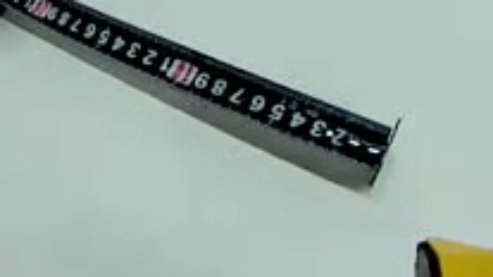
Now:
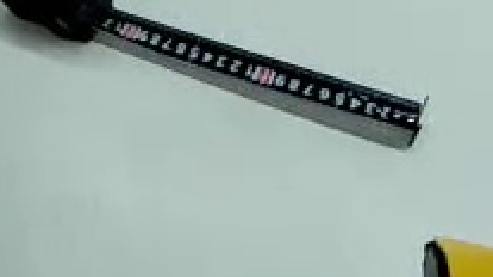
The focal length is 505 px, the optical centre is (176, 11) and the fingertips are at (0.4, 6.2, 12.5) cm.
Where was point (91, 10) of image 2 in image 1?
out of view
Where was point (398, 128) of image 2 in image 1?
[355, 162]
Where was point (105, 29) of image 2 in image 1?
[15, 5]
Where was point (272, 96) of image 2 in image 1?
[194, 103]
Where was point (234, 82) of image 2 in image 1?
[148, 79]
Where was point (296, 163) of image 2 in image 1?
[234, 189]
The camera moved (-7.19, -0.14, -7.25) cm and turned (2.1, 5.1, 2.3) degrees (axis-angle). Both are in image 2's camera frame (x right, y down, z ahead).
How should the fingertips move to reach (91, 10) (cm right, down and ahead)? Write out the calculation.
In image 1: out of view, so can't triangulate
Depth by eye: about 35.0 cm
Right of the camera = (x - centre x) * depth / focal length = (91 - 176) * 35.0 / 505 = -5.9 cm
Down from the camera = (y - centre y) * depth / focal length = (10 - 11) * 35.0 / 505 = -0.1 cm
From the fingertips = (right, down, depth) - fingertips = (-5.9, -0.1, 35.0) - (0.4, 6.2, 12.5) = (-6.3, -6.3, 22.5) cm
Between the fingers? no
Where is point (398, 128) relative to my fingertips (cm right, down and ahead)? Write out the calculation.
In image 1: (355, 162)
Lens distortion: too large to triangulate
Depth by eye: about 27.1 cm
Right of the camera: about 13.1 cm
Down from the camera: about 6.8 cm
From the fingertips = (right, down, depth) - fingertips = (13.1, 6.8, 27.1) - (0.4, 6.2, 12.5) = (12.7, 0.6, 14.6) cm
Between the fingers? no
